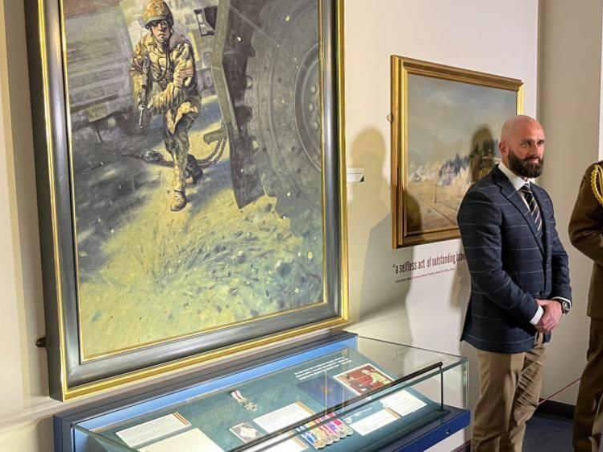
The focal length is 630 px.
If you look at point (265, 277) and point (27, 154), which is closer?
point (27, 154)

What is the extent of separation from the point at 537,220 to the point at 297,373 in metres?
1.53

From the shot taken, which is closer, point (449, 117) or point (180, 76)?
point (180, 76)

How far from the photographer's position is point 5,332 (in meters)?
1.81

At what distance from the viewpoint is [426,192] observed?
135 inches

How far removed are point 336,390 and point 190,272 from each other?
669mm

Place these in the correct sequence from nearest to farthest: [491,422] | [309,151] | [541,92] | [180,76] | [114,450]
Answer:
[114,450], [180,76], [309,151], [491,422], [541,92]

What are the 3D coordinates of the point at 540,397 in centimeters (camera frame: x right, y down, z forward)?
(180, 129, 472)

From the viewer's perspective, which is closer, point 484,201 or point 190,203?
point 190,203

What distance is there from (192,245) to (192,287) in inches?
5.8

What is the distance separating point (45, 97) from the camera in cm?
179

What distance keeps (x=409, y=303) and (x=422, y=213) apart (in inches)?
19.3

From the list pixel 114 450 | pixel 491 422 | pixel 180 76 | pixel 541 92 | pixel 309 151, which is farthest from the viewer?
pixel 541 92

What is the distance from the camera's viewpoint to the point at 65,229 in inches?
72.9

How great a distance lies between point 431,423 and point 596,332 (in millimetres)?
1689

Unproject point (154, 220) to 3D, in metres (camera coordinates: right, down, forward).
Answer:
(-0.48, -0.02, 2.08)

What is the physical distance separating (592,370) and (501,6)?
92.4 inches

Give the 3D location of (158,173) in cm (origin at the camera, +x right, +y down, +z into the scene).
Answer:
(-47, -17, 208)

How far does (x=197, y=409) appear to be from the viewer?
6.80 ft

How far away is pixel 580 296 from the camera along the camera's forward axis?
179 inches

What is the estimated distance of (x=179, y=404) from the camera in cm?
211

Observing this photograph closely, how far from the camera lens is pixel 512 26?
4.24 metres

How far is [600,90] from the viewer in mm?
4360
